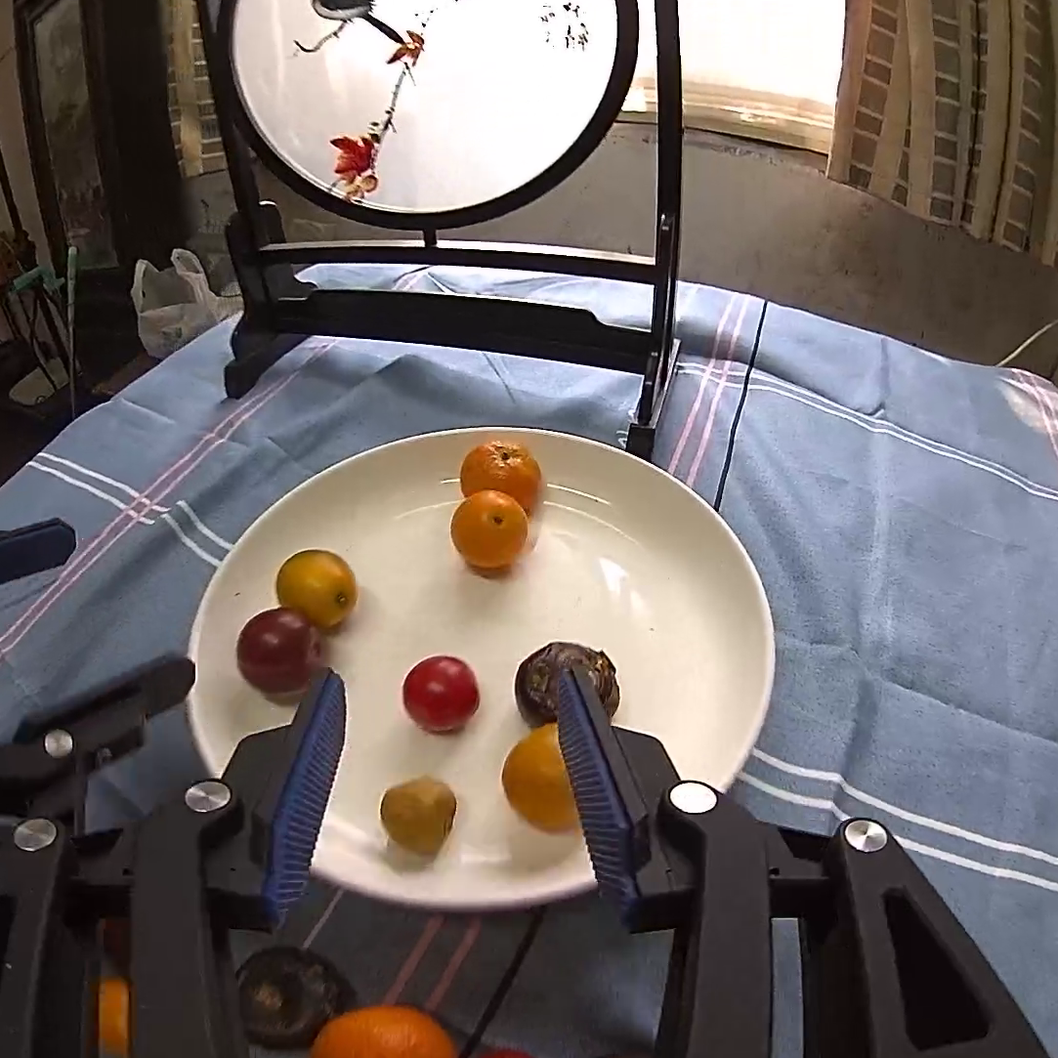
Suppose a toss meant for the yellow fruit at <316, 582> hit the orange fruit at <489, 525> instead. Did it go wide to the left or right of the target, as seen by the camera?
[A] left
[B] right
B
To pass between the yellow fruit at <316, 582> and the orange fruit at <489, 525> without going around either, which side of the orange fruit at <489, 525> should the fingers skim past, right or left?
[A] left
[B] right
A
